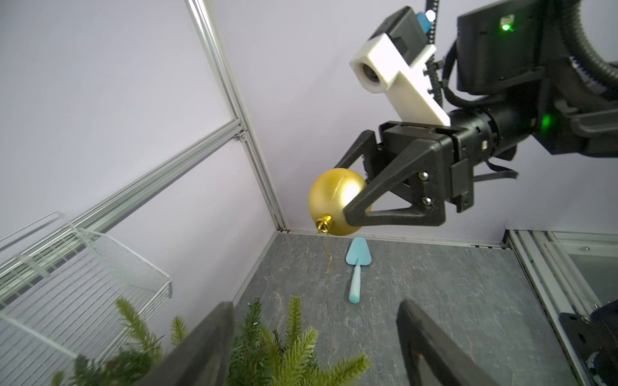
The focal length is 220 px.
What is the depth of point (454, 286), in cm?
51.6
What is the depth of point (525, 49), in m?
0.15
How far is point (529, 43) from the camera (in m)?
0.15
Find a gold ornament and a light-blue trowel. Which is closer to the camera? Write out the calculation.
Gold ornament: pixel (334, 200), depth ≈ 16.5 cm
Light-blue trowel: pixel (357, 264), depth ≈ 62.0 cm
Depths: 16.5 < 62.0
Closer to the camera: gold ornament
